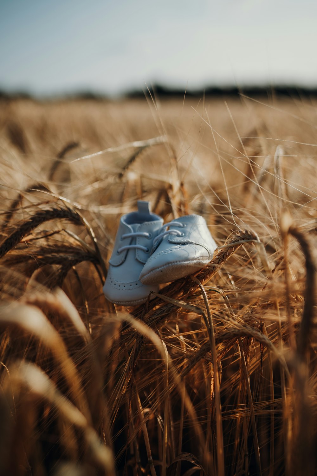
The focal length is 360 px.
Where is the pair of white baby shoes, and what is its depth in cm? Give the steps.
Location: (155, 254)
Endpoints: (103, 286), (205, 222)
Span in the image = sqrt((205 - 103)**2 + (286 - 222)**2) = 120 px
Real span ~ 11.4 cm
Distance from the camera = focal length * real span / span in the image = 360 * 11.4 / 120 = 34.2 cm
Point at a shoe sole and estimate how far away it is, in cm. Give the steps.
Location: (172, 272)
Endpoints: (140, 280), (208, 261)
Span in the image = sqrt((208 - 140)**2 + (280 - 261)**2) = 71 px
Real span ~ 6.1 cm
Distance from the camera = focal length * real span / span in the image = 360 * 6.1 / 71 = 30.9 cm
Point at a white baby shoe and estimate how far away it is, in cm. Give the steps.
Location: (132, 256)
Endpoints: (121, 304), (145, 201)
Span in the image = sqrt((145 - 121)**2 + (304 - 201)**2) = 106 px
Real span ~ 10.7 cm
Distance from the camera = focal length * real span / span in the image = 360 * 10.7 / 106 = 36.3 cm
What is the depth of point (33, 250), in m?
0.368
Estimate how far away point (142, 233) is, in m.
0.373
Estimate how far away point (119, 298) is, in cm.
33.2
